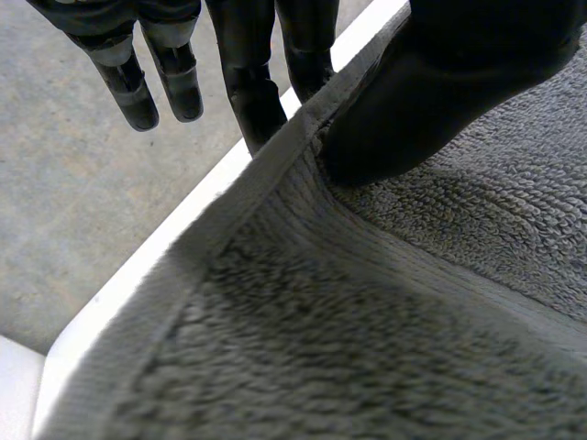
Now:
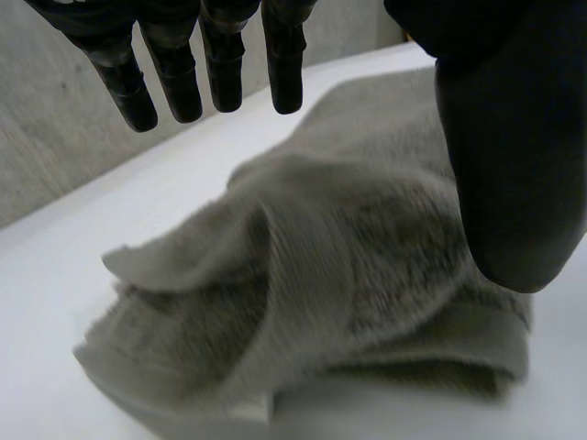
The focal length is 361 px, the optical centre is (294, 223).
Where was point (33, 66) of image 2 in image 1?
out of view
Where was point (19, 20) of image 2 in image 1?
out of view
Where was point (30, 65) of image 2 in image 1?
out of view
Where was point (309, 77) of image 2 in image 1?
out of view
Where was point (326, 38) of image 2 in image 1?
out of view
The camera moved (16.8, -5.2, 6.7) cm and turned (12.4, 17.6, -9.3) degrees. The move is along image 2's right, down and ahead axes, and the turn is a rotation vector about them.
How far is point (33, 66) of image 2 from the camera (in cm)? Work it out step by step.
Same point in image 1: out of view, so can't triangulate
Estimated depth ≈ 55.3 cm
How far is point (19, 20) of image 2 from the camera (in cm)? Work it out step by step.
Same point in image 1: out of view, so can't triangulate
Estimated depth ≈ 53.6 cm
